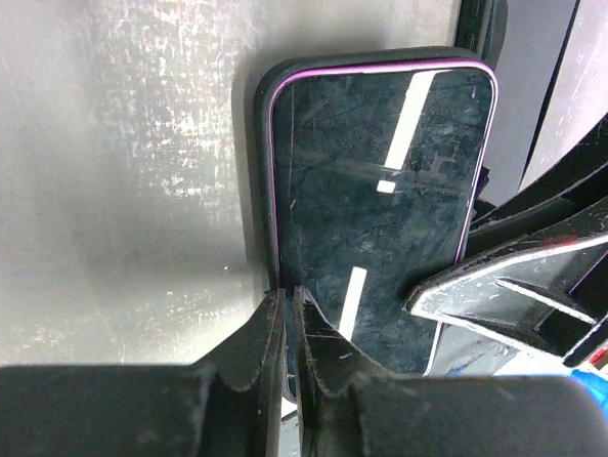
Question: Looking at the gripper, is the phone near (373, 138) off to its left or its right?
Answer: right

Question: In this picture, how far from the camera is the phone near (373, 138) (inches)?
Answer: approx. 4.8 in

